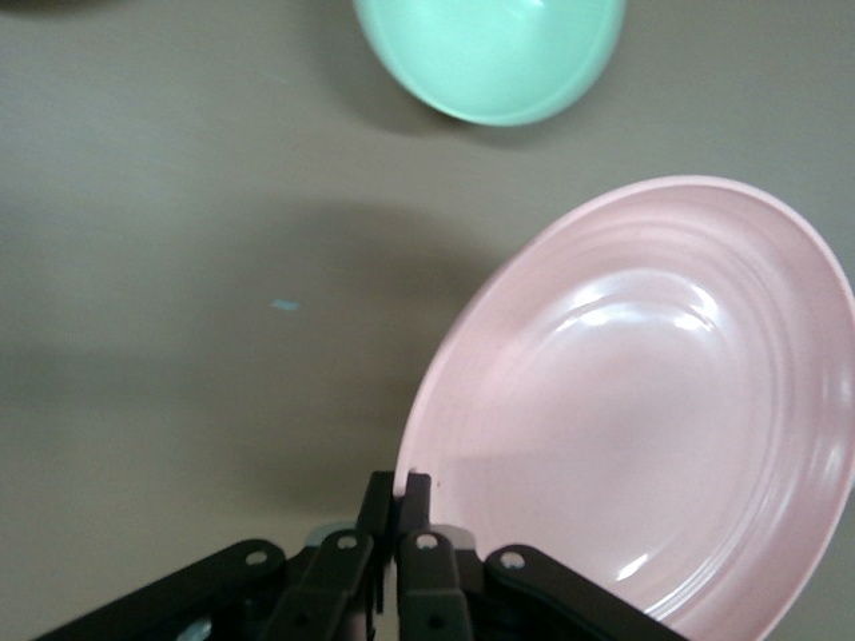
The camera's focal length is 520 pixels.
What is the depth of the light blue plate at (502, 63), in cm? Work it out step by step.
Actual size ≈ 12.1 cm
Edges: (382, 62), (607, 62)
Size in pixels = 607 − 382 = 225 px
Distance from the camera = focal length × actual size ÷ size in pixels = 520 × 12.1 ÷ 225 = 28.0 cm
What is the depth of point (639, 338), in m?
0.182
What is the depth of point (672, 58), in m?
0.328
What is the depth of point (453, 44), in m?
0.290
